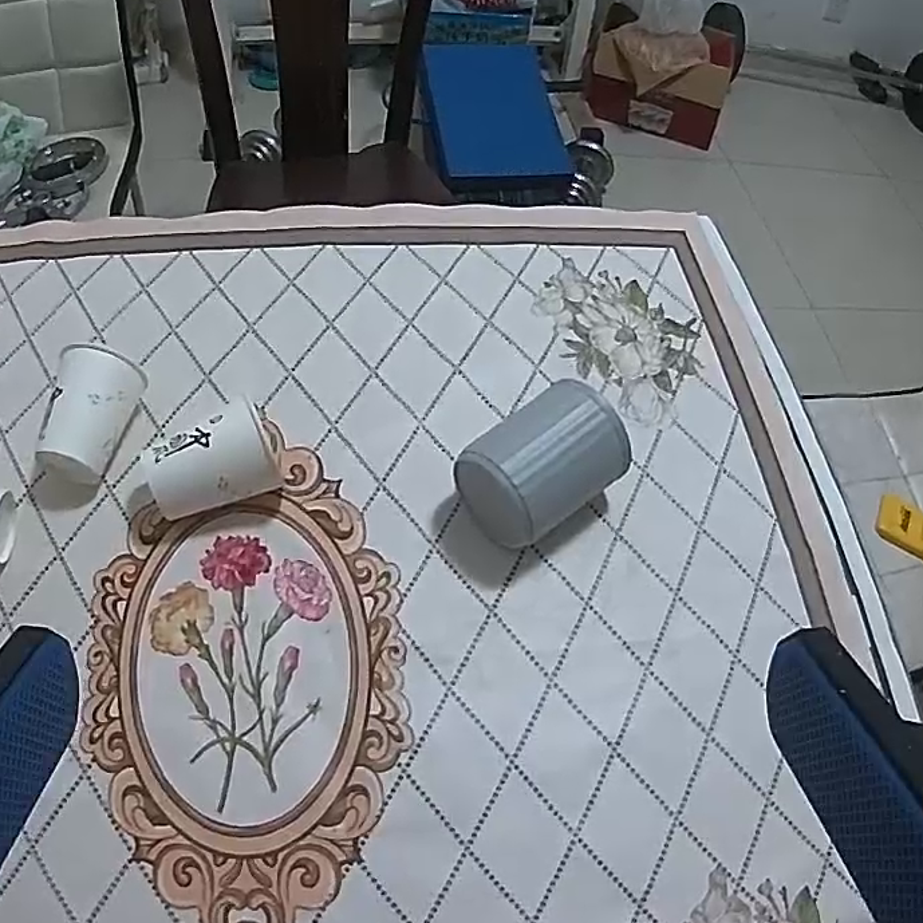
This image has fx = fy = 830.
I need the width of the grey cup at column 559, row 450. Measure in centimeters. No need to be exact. 8
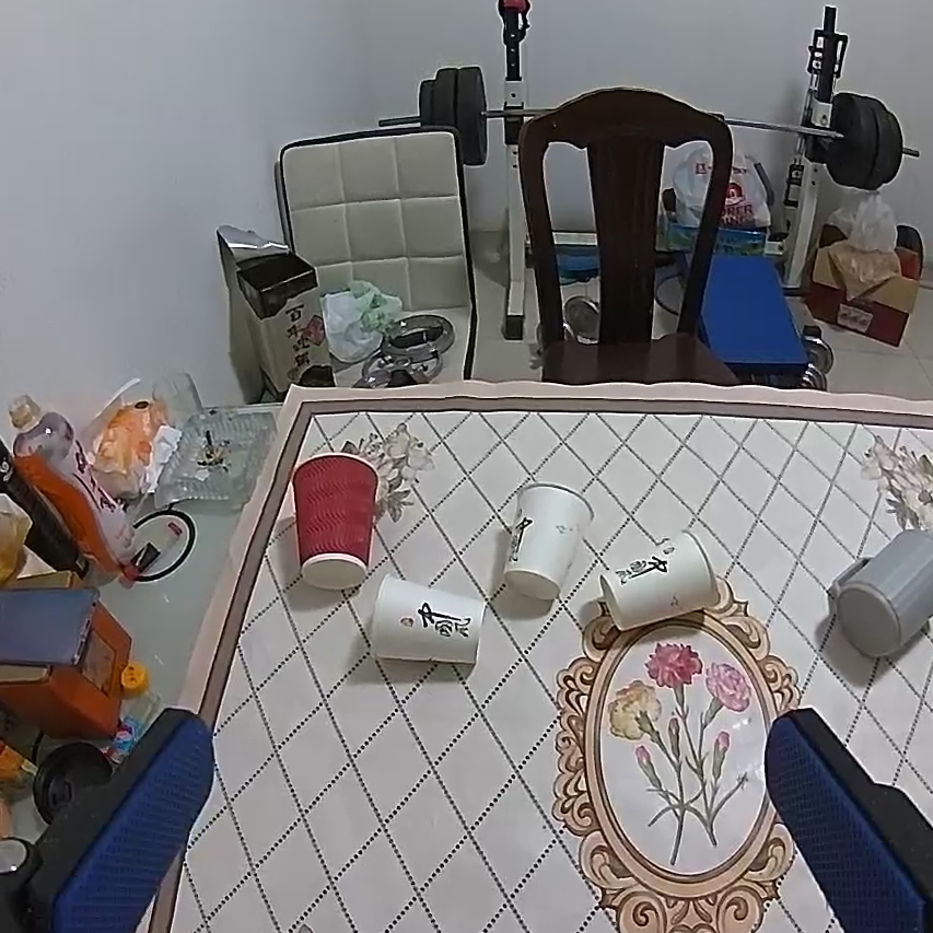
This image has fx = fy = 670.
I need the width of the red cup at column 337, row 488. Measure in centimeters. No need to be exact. 7
